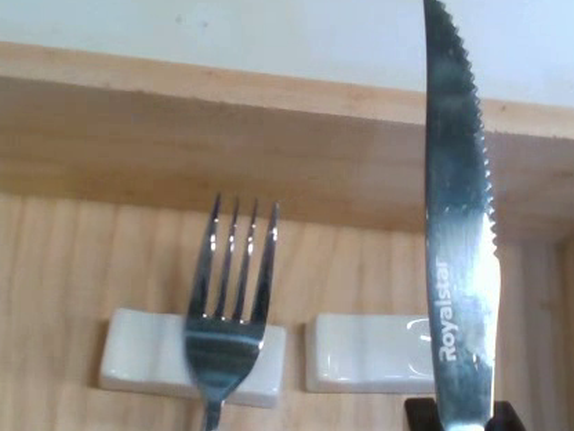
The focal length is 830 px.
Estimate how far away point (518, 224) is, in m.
0.384
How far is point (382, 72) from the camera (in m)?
0.461
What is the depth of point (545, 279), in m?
0.395
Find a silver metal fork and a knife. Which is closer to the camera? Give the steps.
Silver metal fork: at (222, 346), depth ≈ 33.6 cm
Knife: at (460, 223), depth ≈ 17.4 cm
Compare the depths: 17.4 < 33.6
Closer: knife
